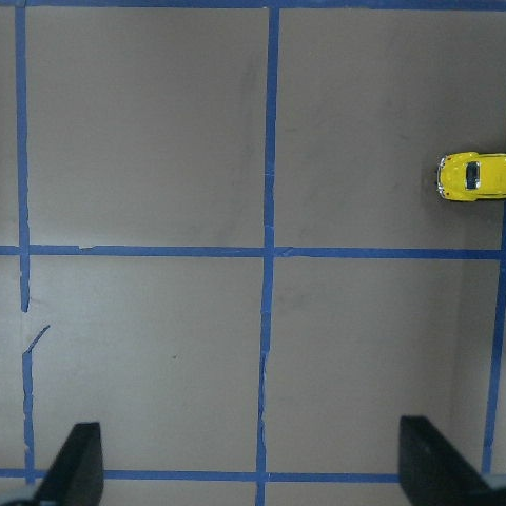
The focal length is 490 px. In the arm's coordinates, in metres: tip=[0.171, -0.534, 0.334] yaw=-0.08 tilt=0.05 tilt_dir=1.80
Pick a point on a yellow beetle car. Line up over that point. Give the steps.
Yellow beetle car: pixel (469, 176)
Spot straight below the gripper: (228, 293)
Gap right in the picture ~ 0.227 m
Gap up in the picture ~ 0.111 m
Picture right, in the arm's axes = (cos(yaw), sin(yaw)) = (cos(-0.08), sin(-0.08)) = (0.997, -0.080)
Picture up, in the arm's axes = (-sin(yaw), cos(yaw)) = (0.080, 0.997)
Move = gap right * picture right + gap up * picture up = 0.227 * (0.997, -0.080) + 0.111 * (0.080, 0.997) = (0.235, 0.093) m
Target = tip + move = (0.171, -0.534) + (0.235, 0.093) = (0.406, -0.441) m
Length of the move = sqrt(0.235**2 + 0.093**2) = 0.253 m
Lined up before the move (within 0.02 m)? 0.253 >= 0.02, so no
